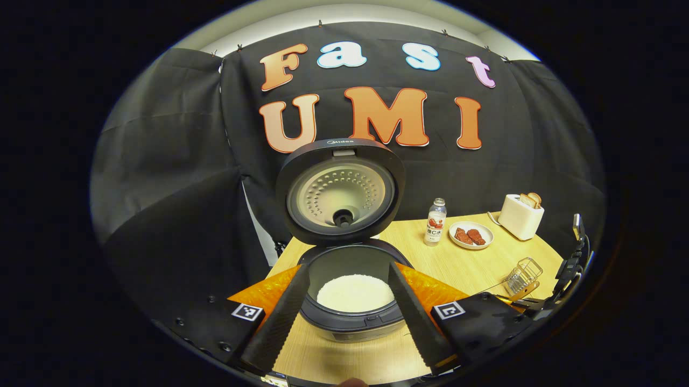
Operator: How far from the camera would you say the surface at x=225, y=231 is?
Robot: 743 mm.
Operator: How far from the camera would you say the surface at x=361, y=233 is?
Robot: 384 mm.
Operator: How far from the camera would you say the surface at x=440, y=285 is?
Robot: 94 mm.
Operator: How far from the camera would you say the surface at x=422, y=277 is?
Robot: 108 mm.
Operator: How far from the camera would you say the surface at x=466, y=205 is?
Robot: 726 mm.
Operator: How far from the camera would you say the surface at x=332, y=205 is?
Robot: 337 mm.
